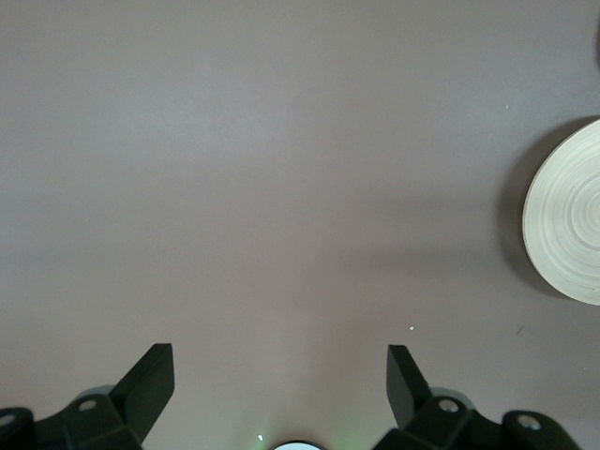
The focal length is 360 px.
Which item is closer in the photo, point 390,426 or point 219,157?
point 219,157

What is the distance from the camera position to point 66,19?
568mm

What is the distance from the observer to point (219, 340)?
66.5cm

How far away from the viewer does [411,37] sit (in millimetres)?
547

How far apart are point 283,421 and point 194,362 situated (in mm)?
205

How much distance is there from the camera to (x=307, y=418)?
688 mm

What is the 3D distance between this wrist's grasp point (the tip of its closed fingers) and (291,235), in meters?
0.457

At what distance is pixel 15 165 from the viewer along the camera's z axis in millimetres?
620

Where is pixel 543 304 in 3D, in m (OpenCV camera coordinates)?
(0.414, 0.129, 0.620)

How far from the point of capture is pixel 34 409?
716 mm

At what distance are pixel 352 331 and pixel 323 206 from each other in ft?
0.755

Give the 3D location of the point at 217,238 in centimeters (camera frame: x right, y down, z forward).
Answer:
(-14.6, 1.6, 62.6)

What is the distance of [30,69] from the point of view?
0.587 metres

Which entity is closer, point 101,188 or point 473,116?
point 473,116

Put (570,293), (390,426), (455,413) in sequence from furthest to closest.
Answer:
(390,426), (570,293), (455,413)

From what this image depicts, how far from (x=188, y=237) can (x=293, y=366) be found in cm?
30.1

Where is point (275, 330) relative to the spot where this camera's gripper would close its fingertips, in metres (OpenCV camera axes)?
(-0.040, 0.121, 0.491)

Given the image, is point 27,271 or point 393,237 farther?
point 27,271

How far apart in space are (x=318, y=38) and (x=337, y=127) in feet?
0.449

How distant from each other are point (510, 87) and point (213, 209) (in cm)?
51.0

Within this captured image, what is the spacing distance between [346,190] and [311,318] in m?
0.233

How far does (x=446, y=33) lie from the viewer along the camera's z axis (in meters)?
0.543

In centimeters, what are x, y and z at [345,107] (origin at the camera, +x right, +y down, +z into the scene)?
(6.7, -19.2, 57.2)

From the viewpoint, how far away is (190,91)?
22.85 inches

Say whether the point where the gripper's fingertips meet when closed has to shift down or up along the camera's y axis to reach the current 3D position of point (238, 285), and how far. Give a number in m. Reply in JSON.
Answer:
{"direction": "down", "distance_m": 0.037}

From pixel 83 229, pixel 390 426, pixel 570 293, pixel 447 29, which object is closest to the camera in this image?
pixel 447 29

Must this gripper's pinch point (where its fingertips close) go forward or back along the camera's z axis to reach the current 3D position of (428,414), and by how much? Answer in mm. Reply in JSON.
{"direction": "back", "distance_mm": 62}
